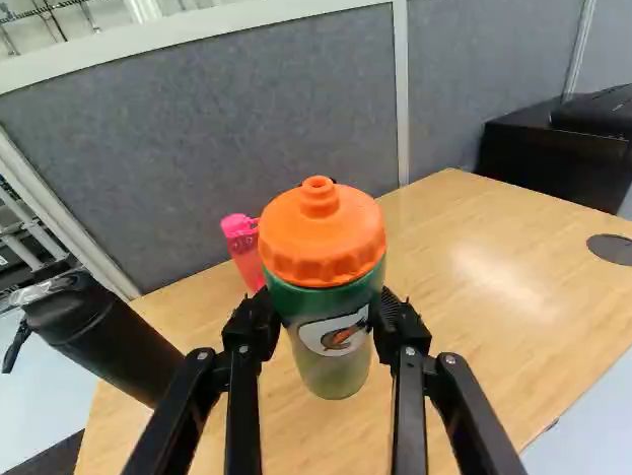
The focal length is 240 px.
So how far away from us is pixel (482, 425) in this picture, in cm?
8.4 cm
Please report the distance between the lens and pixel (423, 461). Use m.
0.075 m
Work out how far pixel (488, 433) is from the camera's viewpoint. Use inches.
3.2 in
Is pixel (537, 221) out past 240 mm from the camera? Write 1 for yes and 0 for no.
1
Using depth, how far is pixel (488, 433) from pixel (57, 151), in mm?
690 mm
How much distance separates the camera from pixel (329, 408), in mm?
307 mm
